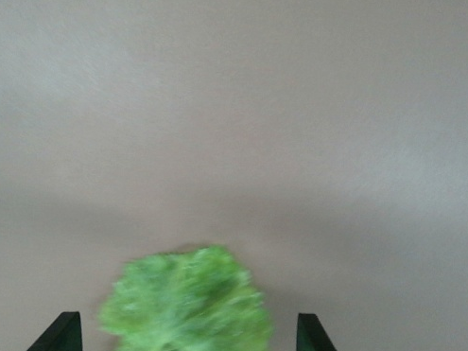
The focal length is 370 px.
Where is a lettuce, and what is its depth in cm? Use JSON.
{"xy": [186, 309], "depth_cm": 27.7}
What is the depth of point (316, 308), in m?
0.303
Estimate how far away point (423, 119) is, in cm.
28.3
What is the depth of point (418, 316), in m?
0.306
